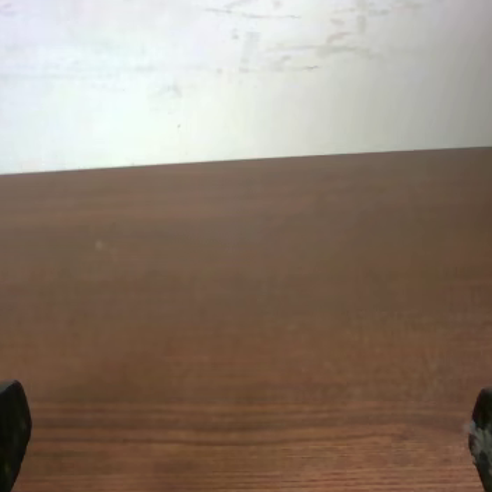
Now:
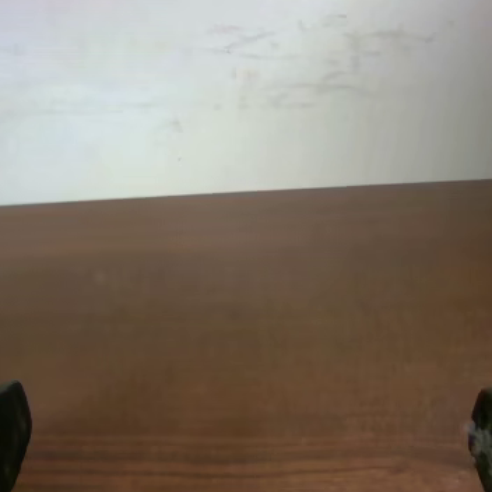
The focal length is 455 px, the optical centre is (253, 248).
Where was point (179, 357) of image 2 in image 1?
[180, 325]
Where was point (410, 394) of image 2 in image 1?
[415, 363]
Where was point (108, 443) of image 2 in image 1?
[109, 411]
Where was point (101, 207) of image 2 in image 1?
[100, 176]
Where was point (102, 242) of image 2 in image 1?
[102, 211]
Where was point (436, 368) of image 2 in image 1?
[442, 336]
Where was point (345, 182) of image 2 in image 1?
[350, 149]
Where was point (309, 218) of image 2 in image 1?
[313, 186]
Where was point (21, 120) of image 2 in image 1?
[16, 86]
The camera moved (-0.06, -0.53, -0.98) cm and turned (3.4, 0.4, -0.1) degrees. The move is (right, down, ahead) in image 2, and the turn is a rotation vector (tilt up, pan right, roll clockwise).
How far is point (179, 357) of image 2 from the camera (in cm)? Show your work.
Match in image 1: (180, 325)
Lens distortion: small
Without the rotation = (180, 325) rotated by (-3.4, -0.4, 0.1) degrees = (176, 353)
Shift in y = 353 - 357 = -4 px, too small to triangulate
Estimated depth: about 35.3 cm
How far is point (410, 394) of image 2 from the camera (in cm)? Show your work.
Match in image 1: (415, 363)
Lens distortion: small
Without the rotation = (415, 363) rotated by (-3.4, -0.4, 0.1) degrees = (414, 392)
Shift in x = 414 - 410 = 4 px, too small to triangulate
Estimated depth: about 31.0 cm
